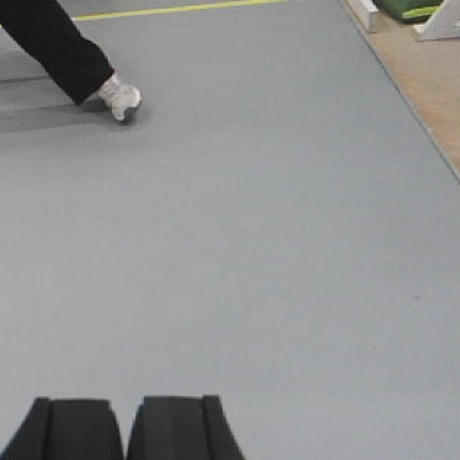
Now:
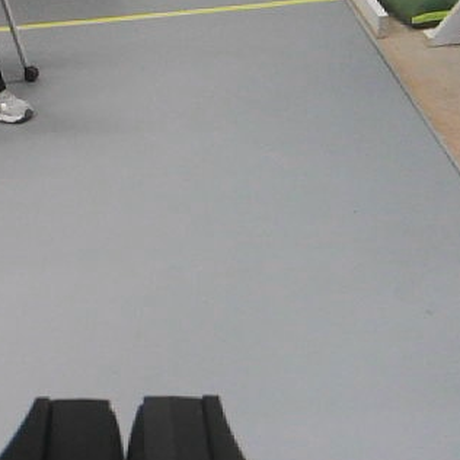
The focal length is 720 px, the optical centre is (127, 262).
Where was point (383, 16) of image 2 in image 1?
[374, 12]
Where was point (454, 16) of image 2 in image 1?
[443, 11]
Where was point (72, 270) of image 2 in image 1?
[67, 259]
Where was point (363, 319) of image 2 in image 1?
[352, 305]
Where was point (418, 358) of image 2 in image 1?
[405, 342]
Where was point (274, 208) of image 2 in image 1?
[266, 199]
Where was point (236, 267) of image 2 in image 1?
[228, 255]
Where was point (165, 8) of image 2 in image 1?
[158, 4]
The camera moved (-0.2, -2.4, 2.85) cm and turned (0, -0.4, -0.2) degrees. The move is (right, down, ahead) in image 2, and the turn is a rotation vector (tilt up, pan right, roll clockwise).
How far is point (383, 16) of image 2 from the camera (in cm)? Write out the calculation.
In image 1: (374, 12)
Lens distortion: small
Without the rotation = (374, 12) rotated by (0, 0.4, 0.2) degrees = (381, 12)
Shift in y = 12 - 16 = -4 px, too small to triangulate
Depth ~ 253.4 cm
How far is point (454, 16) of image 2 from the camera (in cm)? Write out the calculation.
In image 1: (443, 11)
Lens distortion: small
Without the rotation = (443, 11) rotated by (0, 0.4, 0.2) degrees = (450, 11)
Shift in y = 11 - 16 = -5 px, too small to triangulate
Depth ~ 239.3 cm
